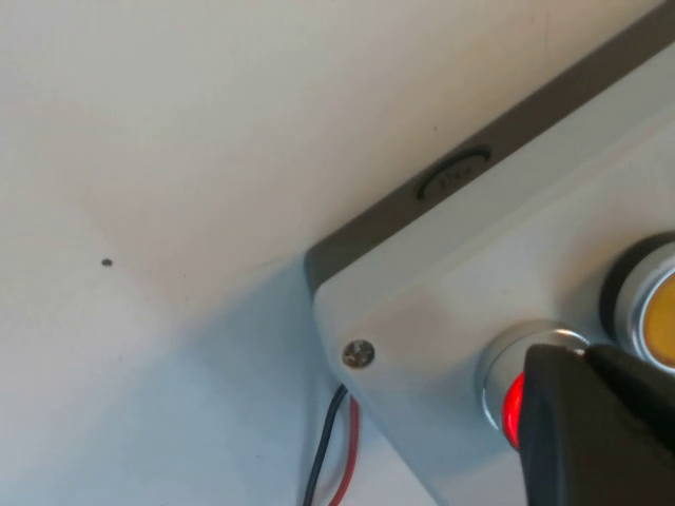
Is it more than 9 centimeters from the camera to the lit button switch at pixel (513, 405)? Yes.
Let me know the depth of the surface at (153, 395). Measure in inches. Estimated at 8.8 inches.
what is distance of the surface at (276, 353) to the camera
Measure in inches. 8.8 inches.
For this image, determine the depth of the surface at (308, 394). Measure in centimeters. It's roughly 22.8 centimeters from the lens.
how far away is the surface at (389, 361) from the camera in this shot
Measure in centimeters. Somewhere near 13.2 centimeters.
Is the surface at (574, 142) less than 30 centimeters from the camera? Yes.
